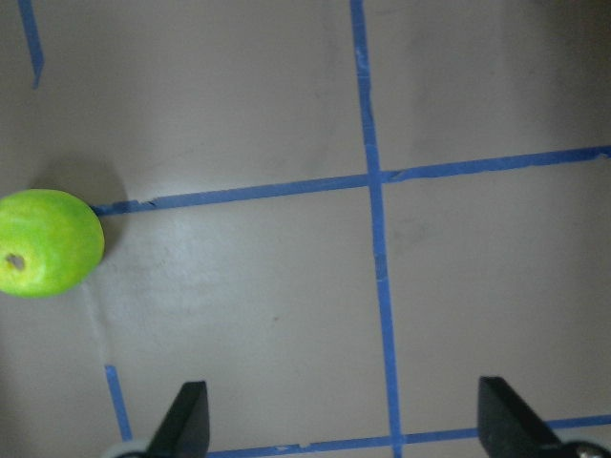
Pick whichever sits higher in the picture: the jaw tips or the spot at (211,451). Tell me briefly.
In the picture, the jaw tips appear higher than the spot at (211,451).
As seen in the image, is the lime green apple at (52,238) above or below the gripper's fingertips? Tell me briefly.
The lime green apple at (52,238) appears above the gripper's fingertips in the image.
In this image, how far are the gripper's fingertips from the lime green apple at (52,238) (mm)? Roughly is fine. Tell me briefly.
It's 246 mm.
